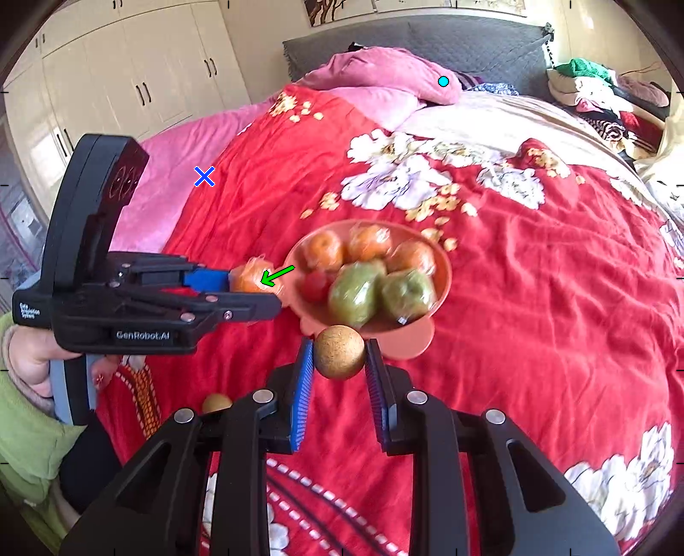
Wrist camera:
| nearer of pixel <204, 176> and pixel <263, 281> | Pixel <263, 281>. |
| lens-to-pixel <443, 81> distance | 69.8 centimetres. |
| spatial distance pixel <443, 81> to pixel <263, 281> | 100.7 centimetres. |
